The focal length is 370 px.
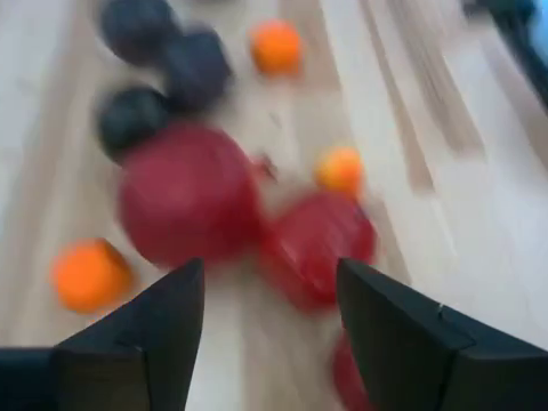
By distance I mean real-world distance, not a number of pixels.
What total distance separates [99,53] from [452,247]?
336 mm

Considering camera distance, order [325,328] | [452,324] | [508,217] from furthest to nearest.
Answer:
[508,217] > [325,328] > [452,324]

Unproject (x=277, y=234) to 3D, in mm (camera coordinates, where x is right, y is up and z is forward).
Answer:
(2, -14, 184)

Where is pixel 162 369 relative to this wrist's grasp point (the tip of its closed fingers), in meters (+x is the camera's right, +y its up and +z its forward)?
(-0.021, -0.009, -0.046)

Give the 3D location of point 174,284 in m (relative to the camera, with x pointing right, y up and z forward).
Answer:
(-0.023, -0.018, 0.082)

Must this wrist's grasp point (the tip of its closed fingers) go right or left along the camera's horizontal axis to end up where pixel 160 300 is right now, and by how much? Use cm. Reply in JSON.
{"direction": "left", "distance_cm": 2.4}

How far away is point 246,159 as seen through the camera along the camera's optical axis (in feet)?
0.640

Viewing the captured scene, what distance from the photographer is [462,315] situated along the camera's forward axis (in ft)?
0.241

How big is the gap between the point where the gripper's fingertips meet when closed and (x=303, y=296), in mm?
74

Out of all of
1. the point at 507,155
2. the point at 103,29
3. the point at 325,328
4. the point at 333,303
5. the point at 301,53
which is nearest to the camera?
the point at 333,303

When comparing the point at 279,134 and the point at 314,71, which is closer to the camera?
the point at 279,134

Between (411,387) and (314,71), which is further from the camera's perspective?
(314,71)

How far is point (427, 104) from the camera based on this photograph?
0.960 feet

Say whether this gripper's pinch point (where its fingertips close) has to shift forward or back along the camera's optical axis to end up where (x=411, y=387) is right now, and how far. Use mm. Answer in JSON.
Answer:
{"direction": "back", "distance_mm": 39}

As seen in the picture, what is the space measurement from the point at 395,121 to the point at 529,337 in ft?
0.528

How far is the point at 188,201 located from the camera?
17.0 cm

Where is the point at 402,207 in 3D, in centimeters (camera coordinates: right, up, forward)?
(8.3, -0.1, 24.9)

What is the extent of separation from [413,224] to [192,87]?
0.566 ft

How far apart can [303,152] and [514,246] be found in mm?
144

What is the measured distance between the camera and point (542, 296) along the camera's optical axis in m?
0.219

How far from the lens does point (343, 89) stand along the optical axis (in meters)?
0.303

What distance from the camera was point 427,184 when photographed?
0.257 m

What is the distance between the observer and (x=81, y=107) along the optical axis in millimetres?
300

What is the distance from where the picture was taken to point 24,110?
11.86 inches

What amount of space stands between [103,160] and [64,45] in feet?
0.521

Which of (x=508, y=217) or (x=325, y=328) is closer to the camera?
(x=325, y=328)

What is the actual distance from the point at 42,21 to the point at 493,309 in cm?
46.5
